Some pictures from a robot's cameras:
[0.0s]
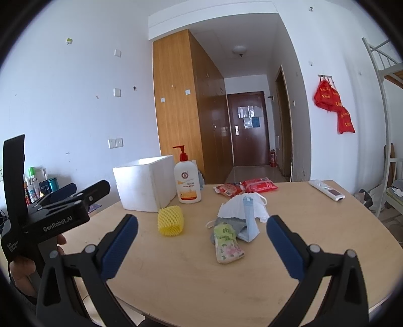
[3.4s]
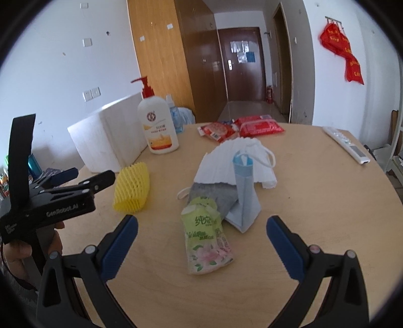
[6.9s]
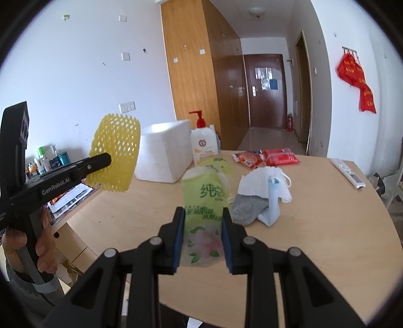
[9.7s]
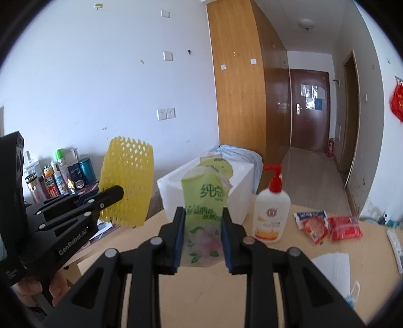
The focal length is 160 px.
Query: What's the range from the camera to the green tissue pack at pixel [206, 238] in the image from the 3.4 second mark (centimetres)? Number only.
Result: 14.5
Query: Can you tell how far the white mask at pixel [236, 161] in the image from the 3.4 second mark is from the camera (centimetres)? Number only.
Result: 14.6
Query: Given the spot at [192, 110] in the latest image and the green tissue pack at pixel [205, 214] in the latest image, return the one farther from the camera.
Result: spot at [192, 110] in the latest image
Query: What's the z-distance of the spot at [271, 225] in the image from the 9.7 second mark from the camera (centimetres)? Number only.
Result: 29.9
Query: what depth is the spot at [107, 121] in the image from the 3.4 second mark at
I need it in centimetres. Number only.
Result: 27.5
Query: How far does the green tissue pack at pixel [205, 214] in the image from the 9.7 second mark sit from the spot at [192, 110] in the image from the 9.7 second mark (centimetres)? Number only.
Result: 142.8
